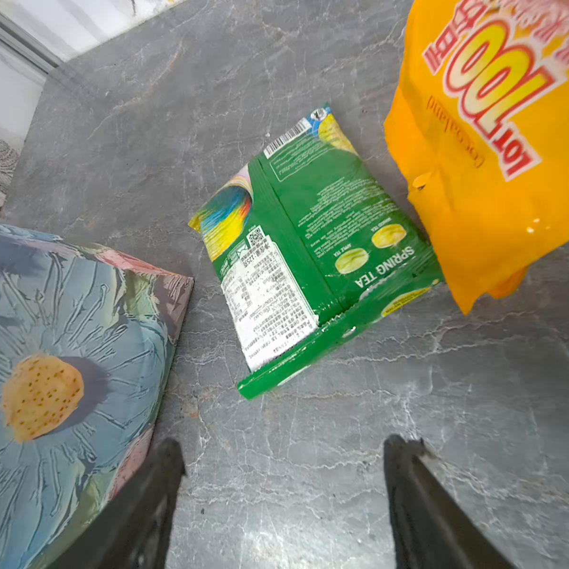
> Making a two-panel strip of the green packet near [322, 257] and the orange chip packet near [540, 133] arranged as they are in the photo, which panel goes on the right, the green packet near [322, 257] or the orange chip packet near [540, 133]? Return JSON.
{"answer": "the orange chip packet"}
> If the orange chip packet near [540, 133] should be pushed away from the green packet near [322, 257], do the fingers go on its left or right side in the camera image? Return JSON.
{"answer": "left"}
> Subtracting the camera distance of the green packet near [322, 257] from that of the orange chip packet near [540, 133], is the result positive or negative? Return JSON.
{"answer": "negative"}
